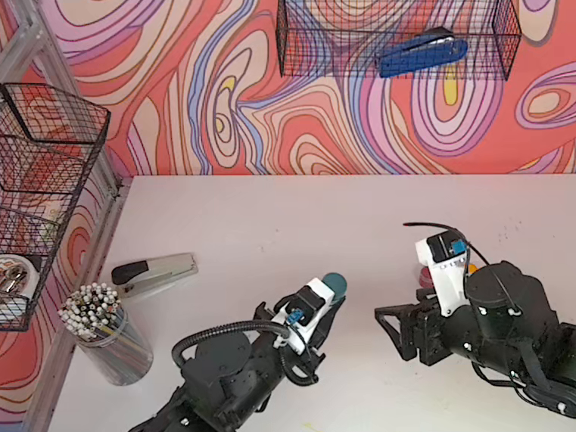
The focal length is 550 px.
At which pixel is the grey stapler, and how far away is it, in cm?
(166, 270), 104.9 cm
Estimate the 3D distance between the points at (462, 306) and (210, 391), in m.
0.258
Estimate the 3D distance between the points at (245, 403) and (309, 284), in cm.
15.3
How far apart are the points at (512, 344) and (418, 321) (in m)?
0.115
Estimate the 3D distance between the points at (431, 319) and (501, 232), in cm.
57.5
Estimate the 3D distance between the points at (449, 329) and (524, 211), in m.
0.842
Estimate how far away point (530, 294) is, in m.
0.511
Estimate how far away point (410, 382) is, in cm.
93.3
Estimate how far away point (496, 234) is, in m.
1.132
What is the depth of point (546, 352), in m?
0.532
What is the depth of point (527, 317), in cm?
50.4
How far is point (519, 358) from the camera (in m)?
0.527
